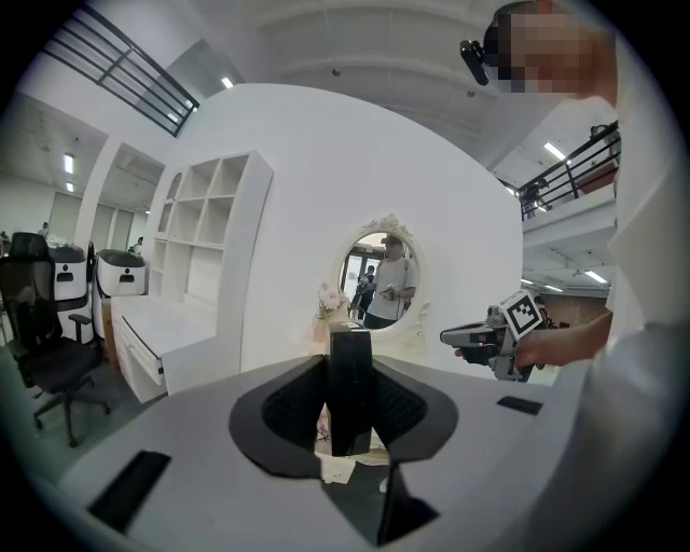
Is the spot at pixel <339, 299> or the spot at pixel <285, 357> the nearer one? Answer: spot at pixel <339, 299>
Is the spot at pixel <430, 194> less than 41 cm away from where the picture was taken? Yes or no? Answer: No.
Estimate depth: the spot at pixel <397, 208>. Give it in centimeters. Digits only. Answer: 90.7
What's the z-distance of the spot at pixel <203, 320> from the camera? Give it in centimeters. Digits only. Answer: 86.8
Say whether the spot at pixel <198, 302> is located less than 200 cm from the camera that shot this. Yes or no? Answer: Yes.
